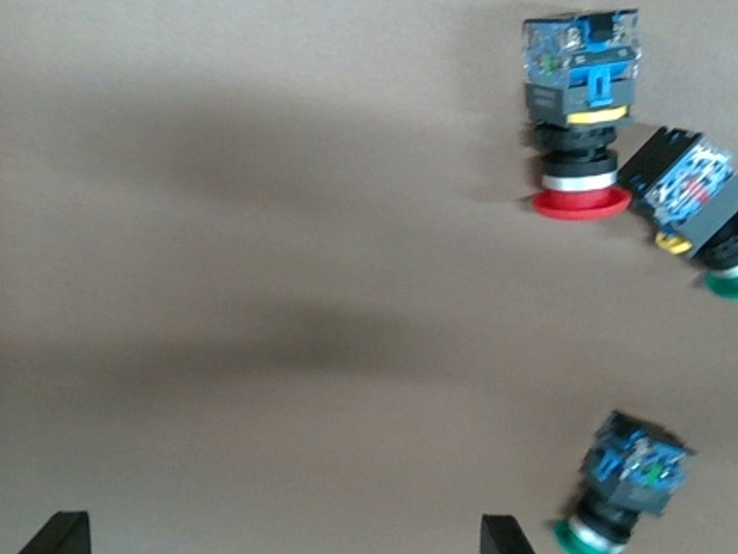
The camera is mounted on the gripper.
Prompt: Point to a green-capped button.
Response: x=708, y=210

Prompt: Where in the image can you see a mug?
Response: This photo doesn't show any mug.

